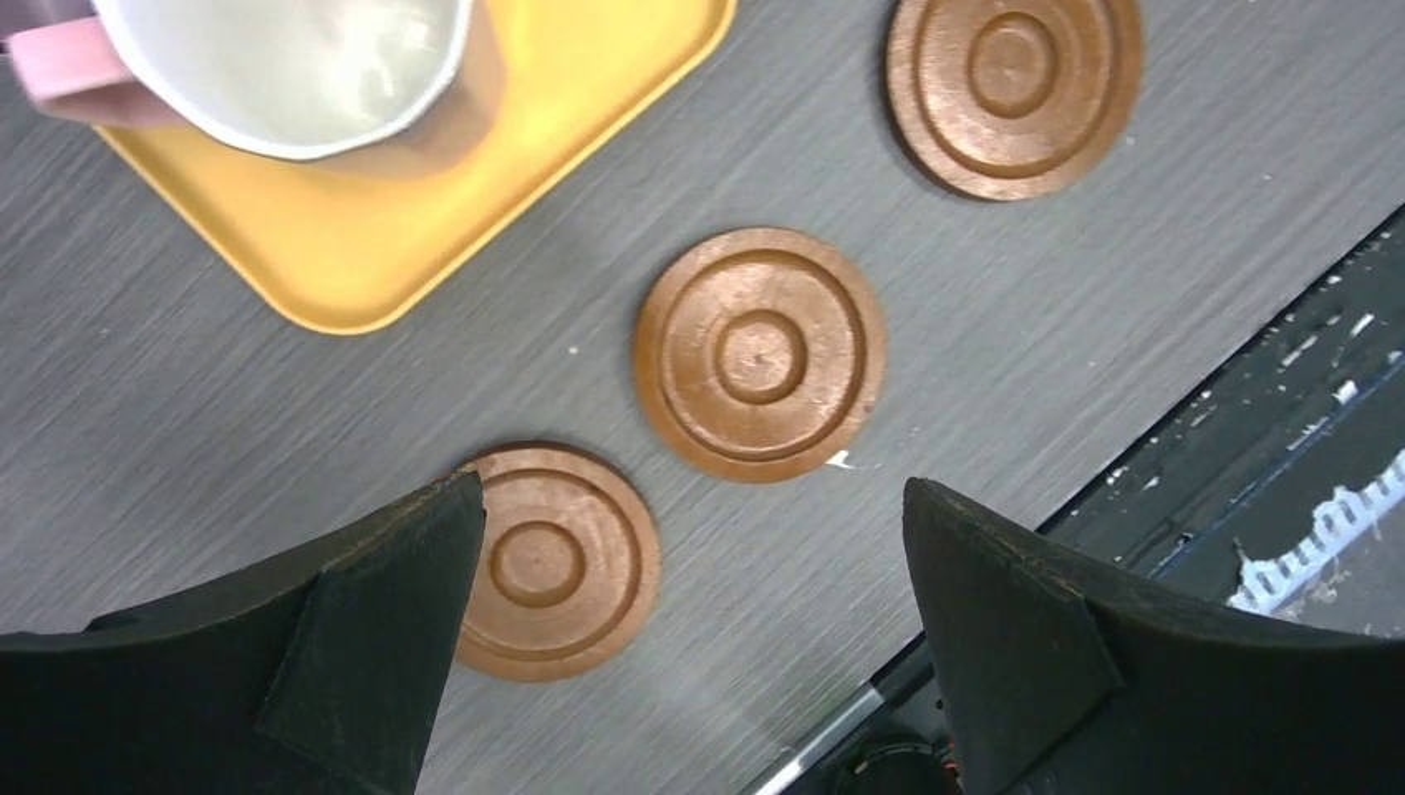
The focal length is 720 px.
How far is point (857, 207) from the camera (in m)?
0.306
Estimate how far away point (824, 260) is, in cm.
29.7
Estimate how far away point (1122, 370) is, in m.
0.339
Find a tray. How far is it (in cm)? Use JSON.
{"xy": [343, 244], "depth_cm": 27.9}
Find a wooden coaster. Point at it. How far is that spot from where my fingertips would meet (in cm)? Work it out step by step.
Where the fingertips would meet: at (689, 488), depth ≈ 14.9 cm
Wooden coaster: at (758, 332), depth ≈ 30.6 cm
Forward = object depth - fingertip depth = 30.6 - 14.9 = 15.7 cm
Right of the fingertips ≈ 2.6 cm
Down from the fingertips ≈ -4.8 cm
Total distance = √(forward² + right² + down²) = √(15.7² + 2.6² + (-4.8)²) = 16.6 cm
